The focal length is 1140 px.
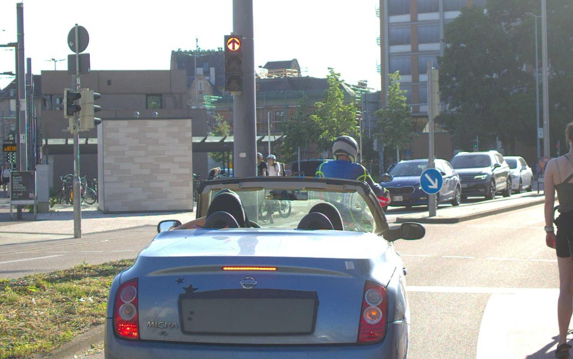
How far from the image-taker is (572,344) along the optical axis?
28.4ft

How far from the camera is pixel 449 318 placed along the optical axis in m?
11.1

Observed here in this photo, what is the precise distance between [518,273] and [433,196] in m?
16.7

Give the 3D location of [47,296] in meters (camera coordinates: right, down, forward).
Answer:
(-2.42, 1.17, 11.48)

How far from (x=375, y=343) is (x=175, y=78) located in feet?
222

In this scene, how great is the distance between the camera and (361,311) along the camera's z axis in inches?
229

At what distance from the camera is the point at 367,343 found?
5.78 m

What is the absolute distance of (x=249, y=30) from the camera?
16383mm

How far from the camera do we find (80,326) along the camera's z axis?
31.8 ft

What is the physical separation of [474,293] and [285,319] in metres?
7.62

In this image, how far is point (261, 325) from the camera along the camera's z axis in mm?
5861

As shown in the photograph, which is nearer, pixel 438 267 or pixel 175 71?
pixel 438 267

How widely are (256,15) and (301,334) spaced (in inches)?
435

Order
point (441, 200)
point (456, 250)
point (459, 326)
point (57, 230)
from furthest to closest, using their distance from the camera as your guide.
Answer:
point (441, 200) > point (57, 230) > point (456, 250) > point (459, 326)

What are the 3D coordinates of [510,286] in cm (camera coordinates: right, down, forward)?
(272, 128, 1381)

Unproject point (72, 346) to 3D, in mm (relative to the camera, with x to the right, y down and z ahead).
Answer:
(-1631, 1260, 8674)

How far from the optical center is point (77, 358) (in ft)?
27.9

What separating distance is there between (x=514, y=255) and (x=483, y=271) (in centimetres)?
275

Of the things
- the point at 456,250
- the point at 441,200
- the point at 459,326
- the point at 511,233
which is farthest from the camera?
the point at 441,200

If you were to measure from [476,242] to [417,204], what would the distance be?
1153 centimetres

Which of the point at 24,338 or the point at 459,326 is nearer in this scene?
the point at 24,338

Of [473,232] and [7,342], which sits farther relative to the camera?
[473,232]

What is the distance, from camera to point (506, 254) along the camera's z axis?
59.7 feet
